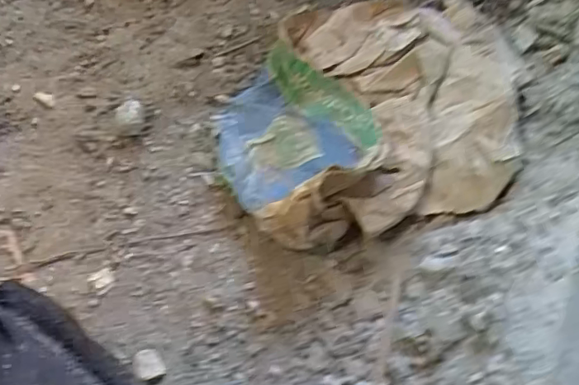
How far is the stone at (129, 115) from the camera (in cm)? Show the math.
Edges: (129, 99), (129, 136)
Actual size: about 4.1 cm
Apparent size = 136 - 99 = 37 px
Focal length: about 590 px
Depth = focal length * actual size / apparent size = 590 * 4.1 / 37 = 65.4 cm
